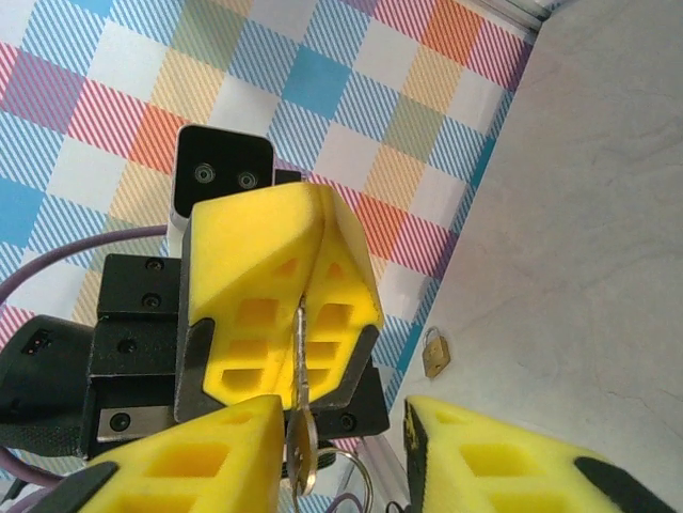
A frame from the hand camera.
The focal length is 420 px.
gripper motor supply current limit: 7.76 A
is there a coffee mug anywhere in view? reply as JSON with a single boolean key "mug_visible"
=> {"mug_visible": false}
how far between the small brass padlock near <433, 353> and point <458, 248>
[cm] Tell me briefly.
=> It comes to 17.1 cm.
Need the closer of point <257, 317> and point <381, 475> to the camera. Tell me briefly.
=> Looks like point <257, 317>.
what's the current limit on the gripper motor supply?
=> The gripper motor supply current limit is 7.76 A.
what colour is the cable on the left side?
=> dull purple
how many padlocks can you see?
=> just one
